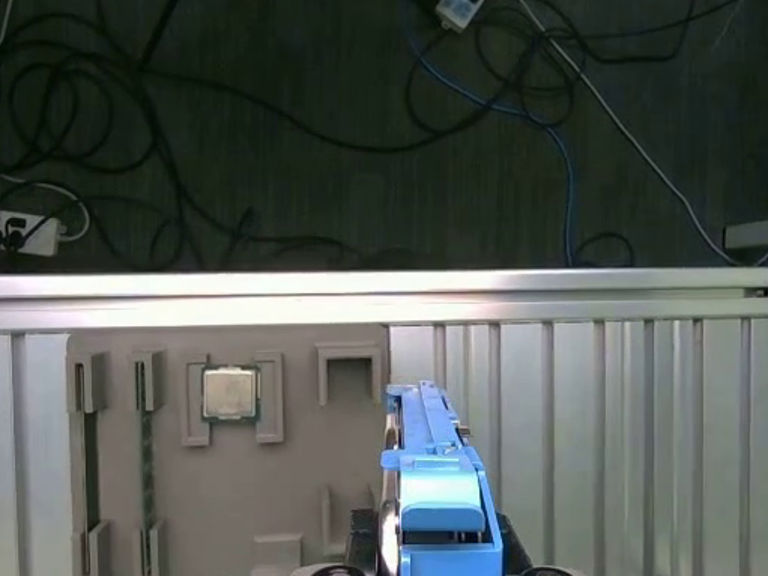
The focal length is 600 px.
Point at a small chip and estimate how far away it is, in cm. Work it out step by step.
Position in the image: (229, 388)
Opposite edges: (203, 394), (257, 394)
Apparent span = 257 - 203 = 54 px
Physical span ~ 3.4 cm
Depth = focal length * physical span / apparent span = 600 * 3.4 / 54 = 37.8 cm
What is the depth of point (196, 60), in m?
1.20
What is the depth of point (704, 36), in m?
1.34
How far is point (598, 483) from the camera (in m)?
0.44
